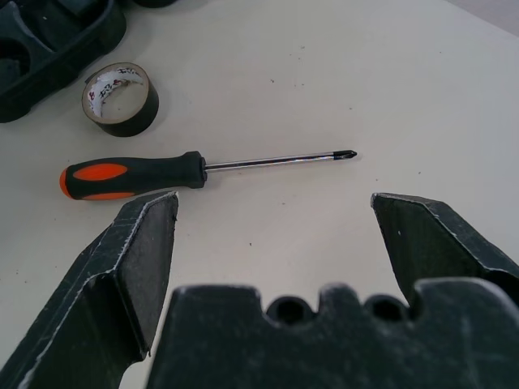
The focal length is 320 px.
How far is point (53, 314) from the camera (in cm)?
5.3
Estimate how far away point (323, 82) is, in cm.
23.1
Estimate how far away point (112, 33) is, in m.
0.24
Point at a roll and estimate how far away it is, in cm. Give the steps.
Pixel: (120, 98)
Endpoints: (90, 118), (150, 83)
Size in pixels = √((150 - 90)² + (118 - 83)²) = 69 px
True size ≈ 4.9 cm
Distance = focal length · true size / size in pixels = 320 · 4.9 / 69 = 22.7 cm
